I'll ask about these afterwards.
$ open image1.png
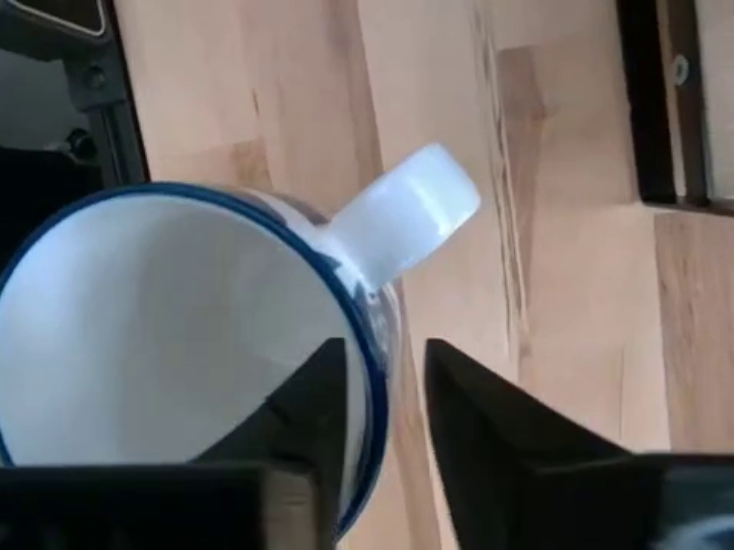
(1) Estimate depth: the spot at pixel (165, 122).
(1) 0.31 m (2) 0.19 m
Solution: 2
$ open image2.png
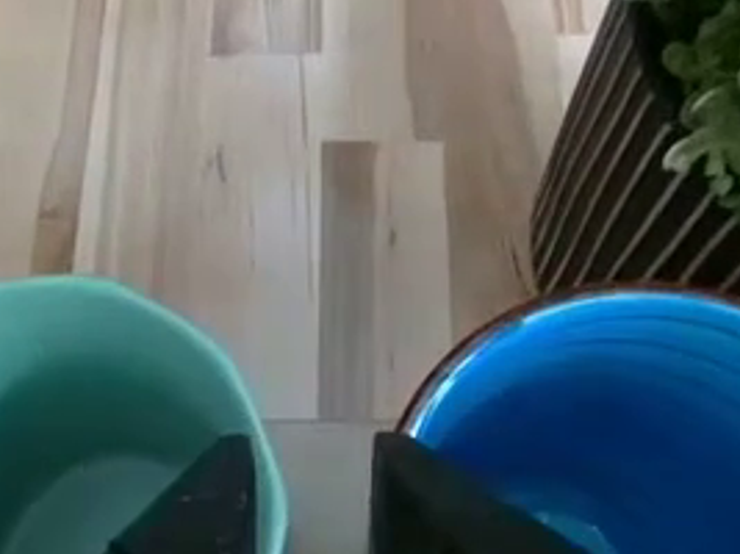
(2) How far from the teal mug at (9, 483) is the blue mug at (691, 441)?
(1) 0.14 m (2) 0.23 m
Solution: 1
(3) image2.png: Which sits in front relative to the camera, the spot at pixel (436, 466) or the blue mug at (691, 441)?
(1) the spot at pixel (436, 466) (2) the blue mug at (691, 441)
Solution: 1
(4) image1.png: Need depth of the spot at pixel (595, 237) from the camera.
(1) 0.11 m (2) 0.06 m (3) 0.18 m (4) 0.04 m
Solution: 3
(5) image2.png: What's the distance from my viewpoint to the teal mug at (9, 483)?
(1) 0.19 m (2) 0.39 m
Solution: 1
